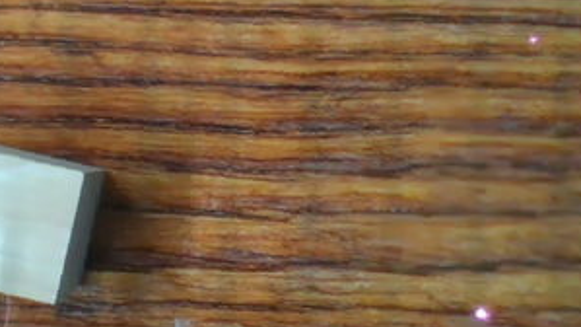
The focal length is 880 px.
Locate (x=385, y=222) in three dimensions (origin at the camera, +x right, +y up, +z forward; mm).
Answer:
(45, -28, 419)

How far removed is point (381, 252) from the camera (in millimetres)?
418

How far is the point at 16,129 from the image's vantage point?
411 millimetres

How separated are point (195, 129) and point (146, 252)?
0.063m

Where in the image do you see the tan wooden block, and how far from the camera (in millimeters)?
(14, 220), 354 millimeters

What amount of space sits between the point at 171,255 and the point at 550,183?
7.10 inches

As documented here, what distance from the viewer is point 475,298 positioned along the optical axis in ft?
1.374

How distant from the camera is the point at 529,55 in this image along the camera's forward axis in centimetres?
42.4

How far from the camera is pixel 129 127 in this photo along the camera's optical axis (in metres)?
0.414

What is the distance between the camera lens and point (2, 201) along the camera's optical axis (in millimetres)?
353

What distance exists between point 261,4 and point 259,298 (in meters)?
0.139

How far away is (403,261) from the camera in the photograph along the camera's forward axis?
41.8 centimetres

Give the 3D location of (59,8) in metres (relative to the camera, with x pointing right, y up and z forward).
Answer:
(-0.110, 0.074, 0.414)

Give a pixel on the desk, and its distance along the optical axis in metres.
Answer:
(461, 131), 0.422 metres

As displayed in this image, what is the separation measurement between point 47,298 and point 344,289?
14.0cm

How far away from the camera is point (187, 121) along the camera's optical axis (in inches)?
16.36
